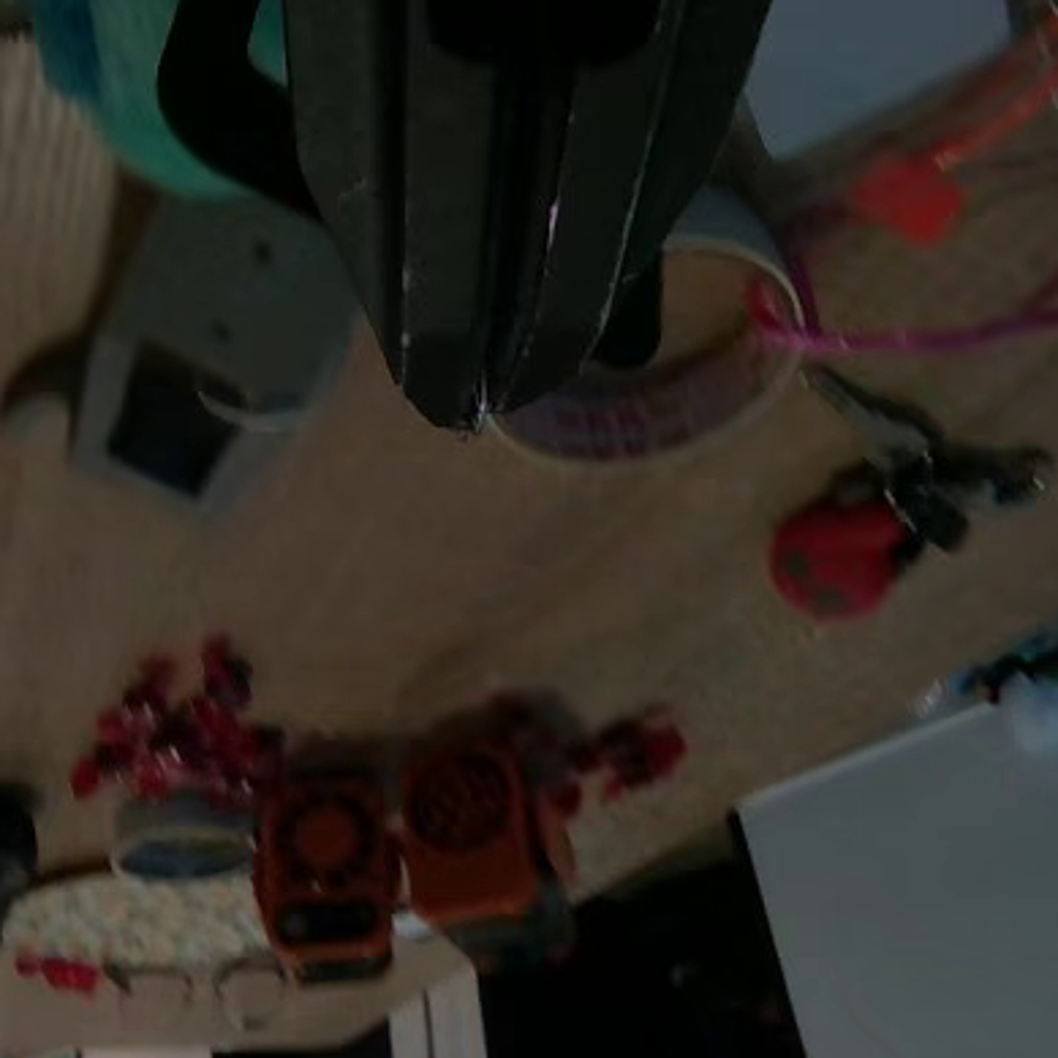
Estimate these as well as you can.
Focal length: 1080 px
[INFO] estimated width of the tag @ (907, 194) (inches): 0.8
